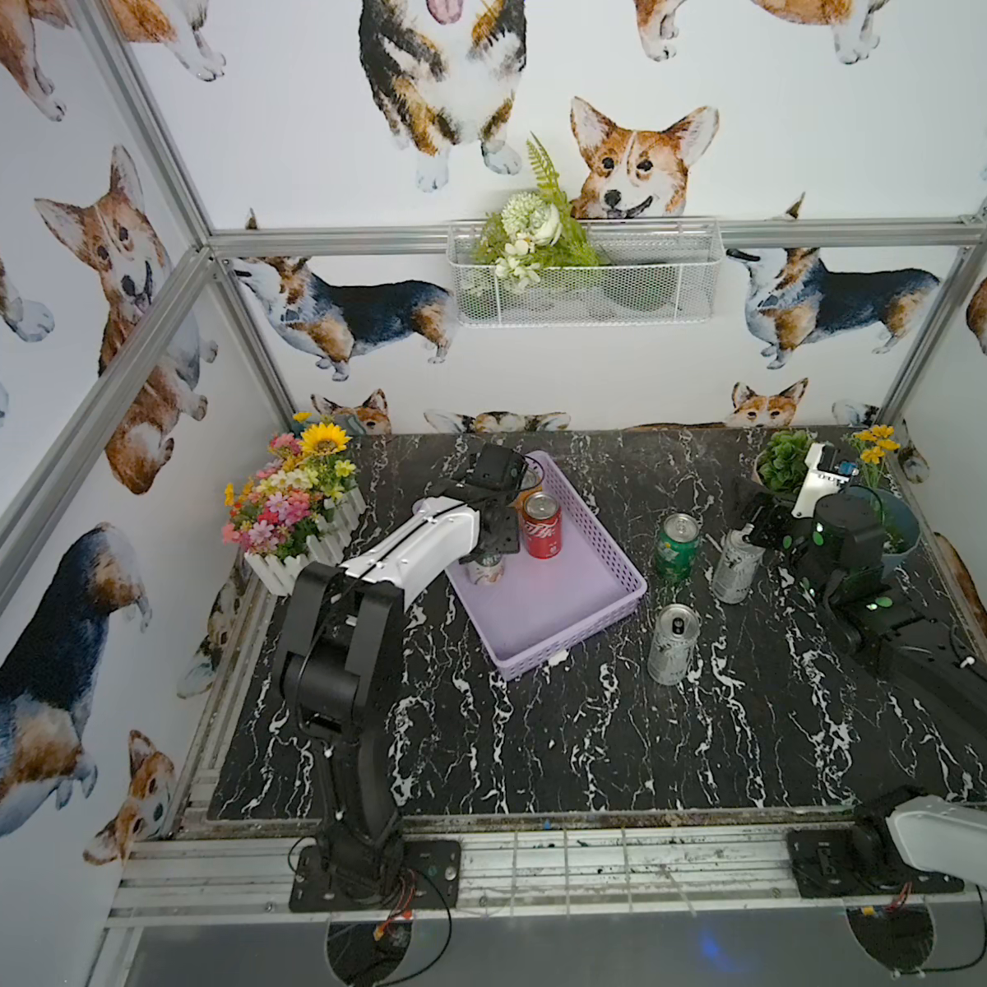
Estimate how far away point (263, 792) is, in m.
0.82
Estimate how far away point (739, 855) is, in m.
0.77
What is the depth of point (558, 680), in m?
0.91
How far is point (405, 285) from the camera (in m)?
1.03
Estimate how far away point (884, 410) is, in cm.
123.7
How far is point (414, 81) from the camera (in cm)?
80.4
